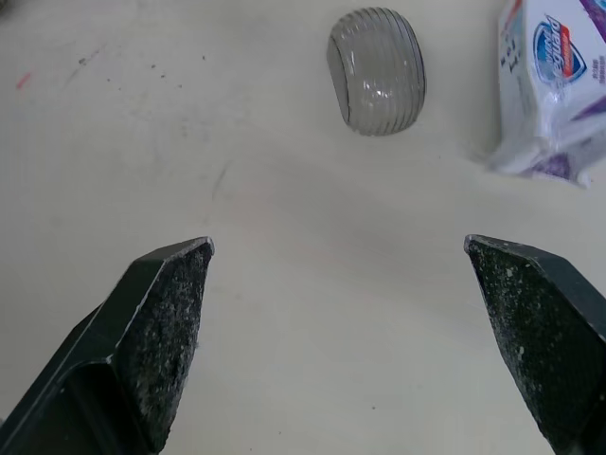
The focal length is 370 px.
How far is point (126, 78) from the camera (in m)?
0.200
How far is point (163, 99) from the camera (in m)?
0.196
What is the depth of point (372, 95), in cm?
17.8
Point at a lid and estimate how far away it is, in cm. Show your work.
Position in the image: (377, 71)
Endpoints: (332, 83), (422, 59)
Size in the image = √((422 - 332)² + (83 - 59)²) = 93 px
Actual size ≈ 4.5 cm
Depth = focal length × actual size / size in the image = 370 × 4.5 / 93 = 17.9 cm
